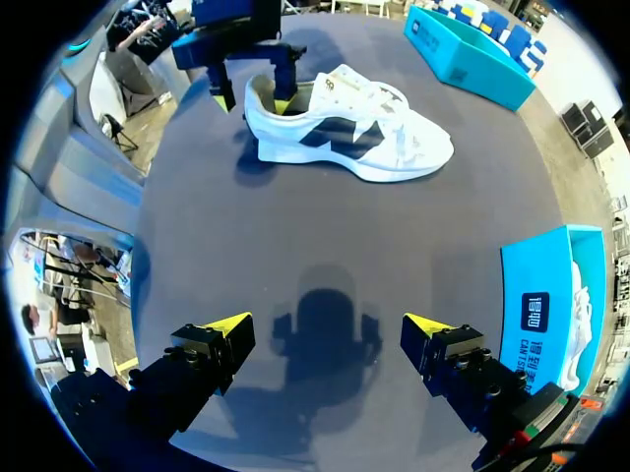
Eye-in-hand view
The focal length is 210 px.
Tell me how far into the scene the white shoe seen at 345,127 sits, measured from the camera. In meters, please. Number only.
0.208
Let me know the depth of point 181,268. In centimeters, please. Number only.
24.8
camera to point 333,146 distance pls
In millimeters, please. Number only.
236
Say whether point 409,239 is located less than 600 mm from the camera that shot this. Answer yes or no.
yes
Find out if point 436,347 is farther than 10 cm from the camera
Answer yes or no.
no
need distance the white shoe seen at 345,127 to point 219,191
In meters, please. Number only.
0.201
